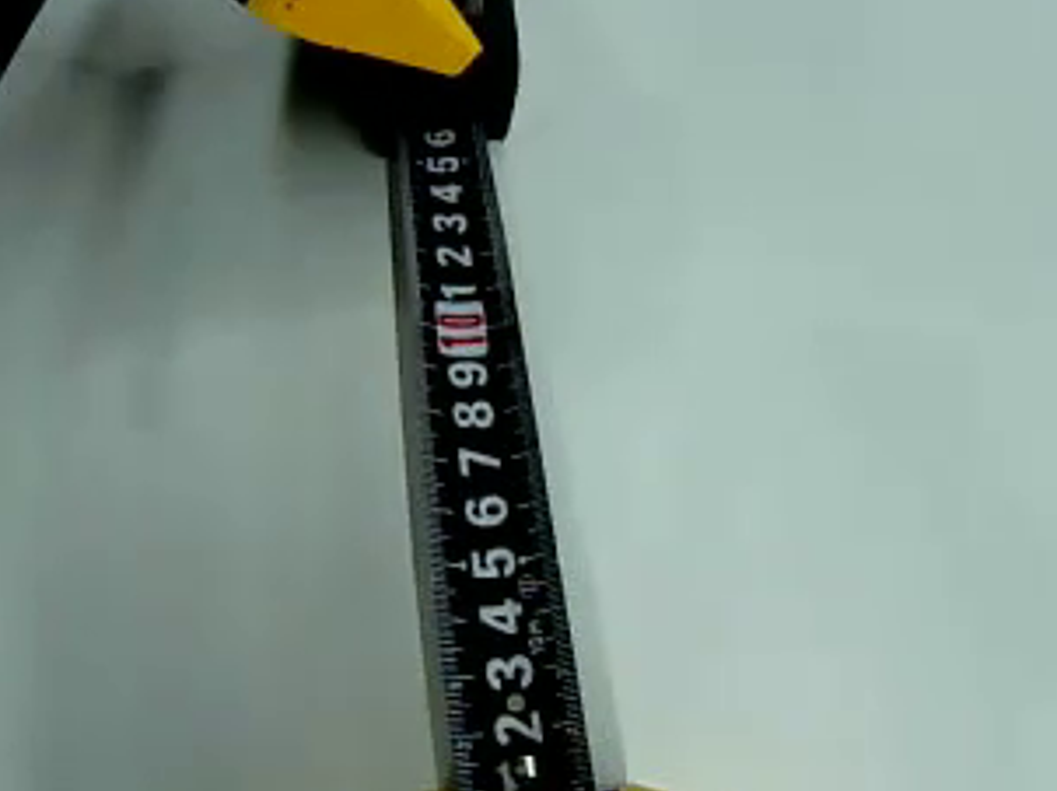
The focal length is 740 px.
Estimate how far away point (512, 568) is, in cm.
12.3
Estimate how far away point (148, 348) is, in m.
0.166
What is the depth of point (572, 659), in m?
0.117
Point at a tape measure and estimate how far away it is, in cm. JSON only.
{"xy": [516, 750], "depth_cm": 10.8}
